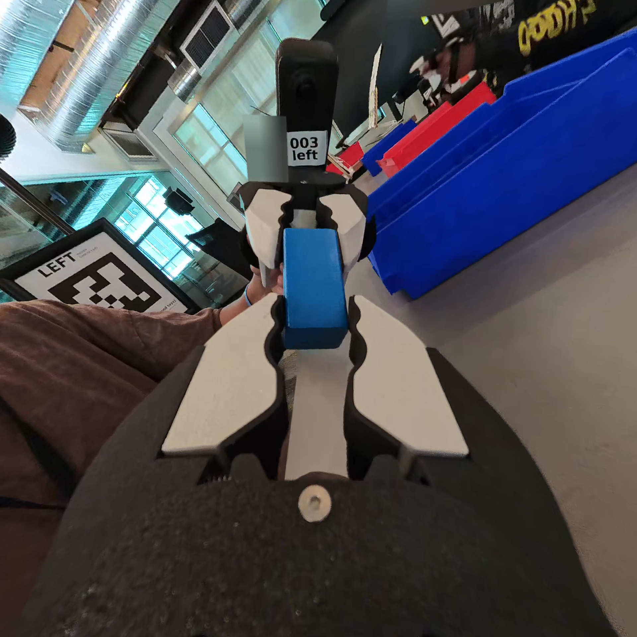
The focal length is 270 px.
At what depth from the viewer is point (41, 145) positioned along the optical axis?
2.759m

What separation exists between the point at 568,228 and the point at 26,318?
2.053 ft

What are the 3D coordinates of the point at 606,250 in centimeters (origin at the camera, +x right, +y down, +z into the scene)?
(23.3, -5.5, 21.6)

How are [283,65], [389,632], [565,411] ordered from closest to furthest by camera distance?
1. [389,632]
2. [565,411]
3. [283,65]

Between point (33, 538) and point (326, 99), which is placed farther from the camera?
point (33, 538)

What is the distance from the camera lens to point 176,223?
4.570m

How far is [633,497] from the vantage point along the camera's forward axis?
121 mm

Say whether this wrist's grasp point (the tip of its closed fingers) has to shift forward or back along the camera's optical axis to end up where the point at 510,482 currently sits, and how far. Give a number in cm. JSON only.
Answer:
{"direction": "back", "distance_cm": 8.7}

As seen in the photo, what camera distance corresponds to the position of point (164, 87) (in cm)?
370.0

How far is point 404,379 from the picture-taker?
8.1cm

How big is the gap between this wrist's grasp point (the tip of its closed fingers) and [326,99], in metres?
0.167

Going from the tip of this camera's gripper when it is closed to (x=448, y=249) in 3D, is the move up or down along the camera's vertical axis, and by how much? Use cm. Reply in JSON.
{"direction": "up", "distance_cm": 6.7}

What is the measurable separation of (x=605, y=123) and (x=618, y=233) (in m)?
0.107

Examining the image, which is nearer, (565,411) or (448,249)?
(565,411)

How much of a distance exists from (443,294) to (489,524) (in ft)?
0.950

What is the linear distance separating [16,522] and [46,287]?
0.515 meters

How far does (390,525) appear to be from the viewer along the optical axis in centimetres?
4.7

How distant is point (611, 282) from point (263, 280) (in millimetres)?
255

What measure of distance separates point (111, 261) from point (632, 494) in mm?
860

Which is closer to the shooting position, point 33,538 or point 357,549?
point 357,549

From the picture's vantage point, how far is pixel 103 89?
8.896 feet

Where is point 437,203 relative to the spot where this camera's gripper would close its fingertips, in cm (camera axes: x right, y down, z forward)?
(12.1, -10.7, 12.7)

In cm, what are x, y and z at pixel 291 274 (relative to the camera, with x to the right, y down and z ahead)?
(-1.4, -2.2, 13.3)

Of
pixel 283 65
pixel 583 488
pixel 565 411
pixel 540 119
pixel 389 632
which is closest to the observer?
pixel 389 632

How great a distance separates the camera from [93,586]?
4.0 centimetres

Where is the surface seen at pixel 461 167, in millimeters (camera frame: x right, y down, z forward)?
(227, -239, 423)

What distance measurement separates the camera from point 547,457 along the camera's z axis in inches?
5.89
